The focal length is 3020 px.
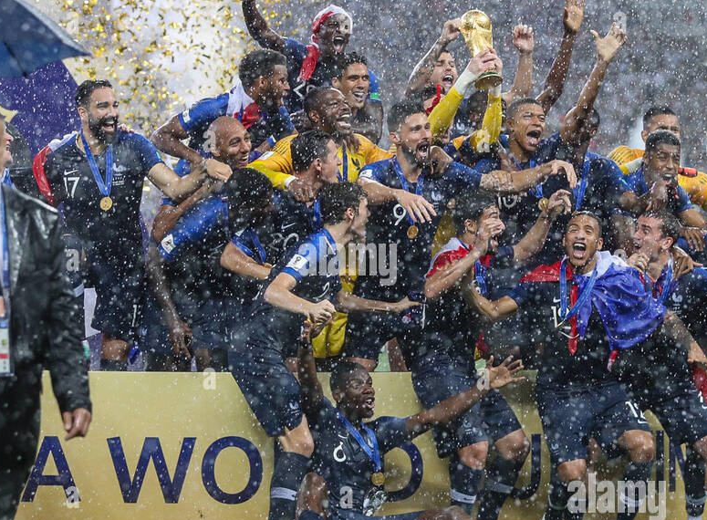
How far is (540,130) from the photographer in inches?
586

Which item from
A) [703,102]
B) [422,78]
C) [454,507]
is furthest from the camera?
[703,102]

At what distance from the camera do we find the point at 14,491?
28.1ft

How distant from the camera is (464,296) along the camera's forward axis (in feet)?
46.4

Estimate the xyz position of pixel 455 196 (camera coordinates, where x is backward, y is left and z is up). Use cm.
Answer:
(-1451, -49, 30)

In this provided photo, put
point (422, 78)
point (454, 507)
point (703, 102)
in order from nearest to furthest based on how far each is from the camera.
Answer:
1. point (454, 507)
2. point (422, 78)
3. point (703, 102)

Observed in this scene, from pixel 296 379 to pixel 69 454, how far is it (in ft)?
4.33

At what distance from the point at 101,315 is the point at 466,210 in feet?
7.92

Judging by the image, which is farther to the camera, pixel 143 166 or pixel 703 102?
pixel 703 102

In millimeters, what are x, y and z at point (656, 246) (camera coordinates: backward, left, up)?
(-14552, -1461, 64)

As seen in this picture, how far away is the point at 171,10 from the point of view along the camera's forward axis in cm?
3279

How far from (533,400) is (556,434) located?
0.80 metres

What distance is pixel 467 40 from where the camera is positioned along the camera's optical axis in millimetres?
16270

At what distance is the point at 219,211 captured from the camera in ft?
47.8

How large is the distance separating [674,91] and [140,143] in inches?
1119

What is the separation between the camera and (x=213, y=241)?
1463cm

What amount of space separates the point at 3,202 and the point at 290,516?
203 inches

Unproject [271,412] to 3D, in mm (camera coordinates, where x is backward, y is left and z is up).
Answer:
(-13670, 372, -693)

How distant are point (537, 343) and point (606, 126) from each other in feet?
93.5

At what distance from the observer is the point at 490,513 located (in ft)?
47.0

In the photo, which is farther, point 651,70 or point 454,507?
point 651,70

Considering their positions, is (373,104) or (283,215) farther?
(373,104)

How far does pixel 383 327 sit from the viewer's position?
560 inches
